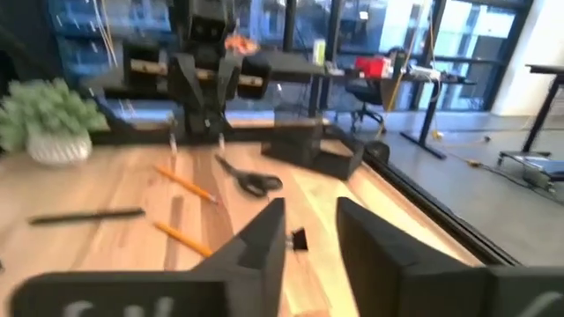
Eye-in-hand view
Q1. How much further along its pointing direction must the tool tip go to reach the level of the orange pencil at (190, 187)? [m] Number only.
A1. 0.341

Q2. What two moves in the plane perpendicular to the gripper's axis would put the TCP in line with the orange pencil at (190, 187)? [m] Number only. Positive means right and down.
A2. (-0.175, 0.162)

